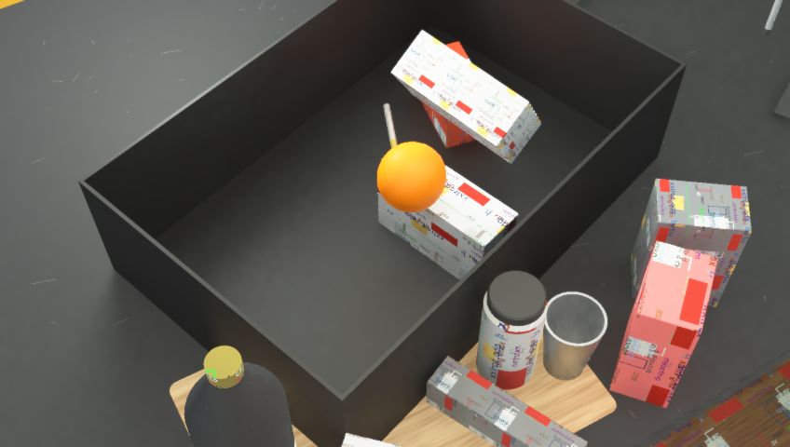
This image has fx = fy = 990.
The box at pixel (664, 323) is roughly 0.069 m across.
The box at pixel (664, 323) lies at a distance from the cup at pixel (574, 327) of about 0.154 m.
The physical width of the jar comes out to 0.063 m.
